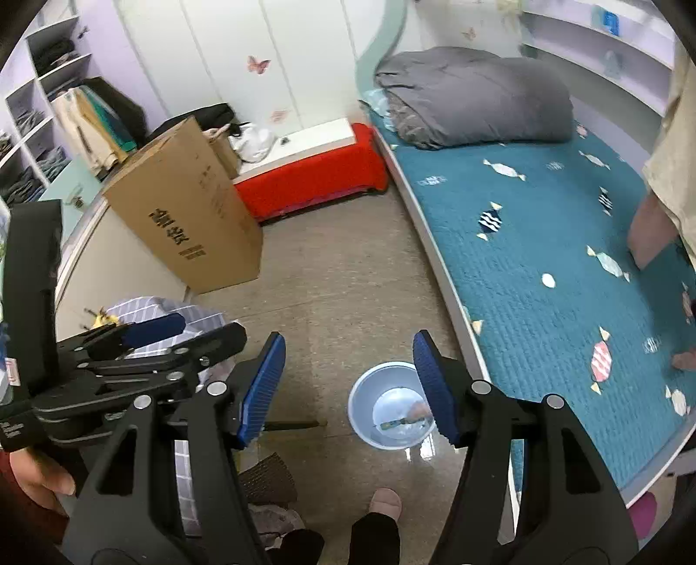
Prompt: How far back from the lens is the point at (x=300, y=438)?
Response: 83.8 cm

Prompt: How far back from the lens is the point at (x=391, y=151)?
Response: 104.8 cm

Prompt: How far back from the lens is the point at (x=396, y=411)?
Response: 81.9 cm

